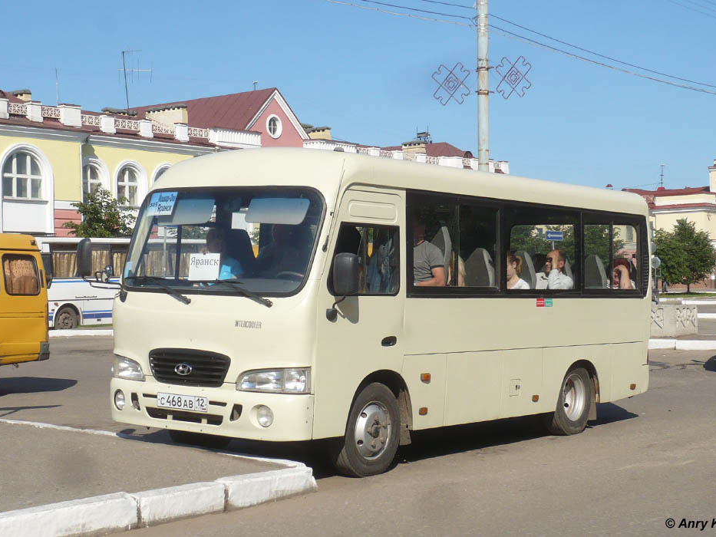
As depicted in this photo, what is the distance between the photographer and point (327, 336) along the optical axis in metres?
7.75

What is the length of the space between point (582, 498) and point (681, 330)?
20.8 meters

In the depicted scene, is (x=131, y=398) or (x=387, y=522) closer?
(x=387, y=522)

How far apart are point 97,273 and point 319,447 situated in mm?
2753

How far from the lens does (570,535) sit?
6.28 m

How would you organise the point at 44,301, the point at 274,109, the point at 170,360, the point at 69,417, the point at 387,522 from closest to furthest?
the point at 387,522 < the point at 170,360 < the point at 69,417 < the point at 44,301 < the point at 274,109

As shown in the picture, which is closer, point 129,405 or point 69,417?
point 129,405

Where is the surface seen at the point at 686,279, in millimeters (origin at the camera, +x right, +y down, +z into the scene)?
(23918, 810, 70418)

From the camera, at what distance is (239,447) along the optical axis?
31.1 feet

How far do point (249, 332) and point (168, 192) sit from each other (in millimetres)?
1863

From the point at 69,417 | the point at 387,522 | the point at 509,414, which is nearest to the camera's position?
the point at 387,522

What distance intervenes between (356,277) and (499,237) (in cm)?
275

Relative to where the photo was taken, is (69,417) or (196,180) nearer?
(196,180)

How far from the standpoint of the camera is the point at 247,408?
754cm

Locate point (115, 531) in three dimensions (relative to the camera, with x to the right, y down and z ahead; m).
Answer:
(-1.53, 1.65, 6.07)

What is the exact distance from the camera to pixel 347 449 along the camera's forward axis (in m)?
7.96

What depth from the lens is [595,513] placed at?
22.7 feet

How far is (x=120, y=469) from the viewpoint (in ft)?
23.4

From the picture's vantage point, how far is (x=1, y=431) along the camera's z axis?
9001 mm

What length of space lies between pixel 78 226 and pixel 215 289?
117 feet

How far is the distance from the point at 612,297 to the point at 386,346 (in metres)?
4.33

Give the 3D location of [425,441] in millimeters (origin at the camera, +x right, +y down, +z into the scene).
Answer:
(737, 1889, 10542)

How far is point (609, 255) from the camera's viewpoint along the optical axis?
38.4 feet
